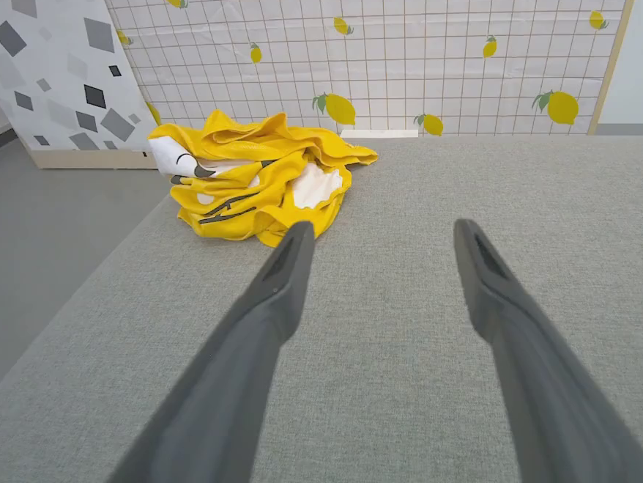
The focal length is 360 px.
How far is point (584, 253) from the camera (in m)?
0.277
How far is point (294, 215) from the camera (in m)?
0.316
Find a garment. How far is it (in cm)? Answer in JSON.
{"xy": [262, 177], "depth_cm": 32.9}
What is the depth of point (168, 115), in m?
1.046
